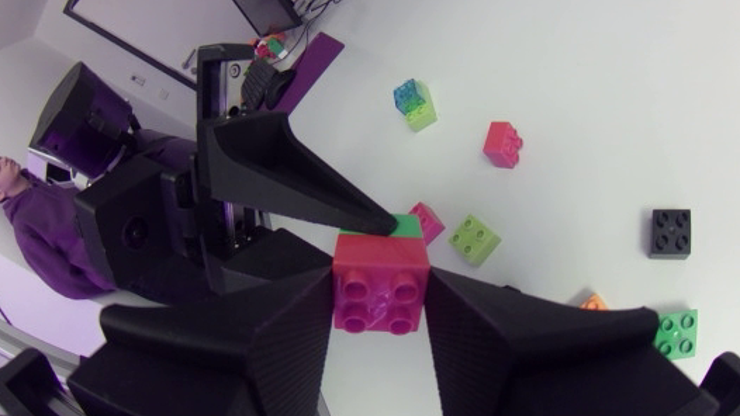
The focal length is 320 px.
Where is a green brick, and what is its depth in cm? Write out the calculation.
Position in the image: (473, 241)
Opposite edges: (458, 227), (489, 254)
Size in the image = √((489 − 458)² + (254 − 227)²) = 41 px
True size ≈ 3.5 cm
Depth = focal length × true size ÷ size in the image = 320 × 3.5 ÷ 41 = 27.3 cm
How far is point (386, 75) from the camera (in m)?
0.49
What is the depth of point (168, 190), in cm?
12.8
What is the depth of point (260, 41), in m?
1.11
